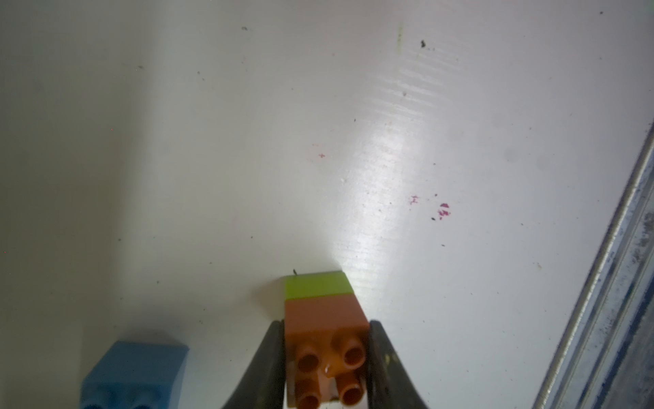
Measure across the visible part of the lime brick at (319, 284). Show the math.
Actual size ≈ 3.0 cm
Endpoints: (284, 288), (349, 281)
Apparent size = √((349 - 284)² + (288 - 281)²) = 65 px
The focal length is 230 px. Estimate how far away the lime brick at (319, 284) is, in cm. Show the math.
Distance from the camera = focal length · actual size / apparent size = 230 · 3.0 / 65 = 10.6 cm
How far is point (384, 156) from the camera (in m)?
0.108
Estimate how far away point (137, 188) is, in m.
0.088
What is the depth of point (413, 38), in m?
0.099
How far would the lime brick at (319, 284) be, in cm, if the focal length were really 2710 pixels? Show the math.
Distance from the camera = focal length · actual size / apparent size = 2710 · 3.0 / 65 = 125.1 cm
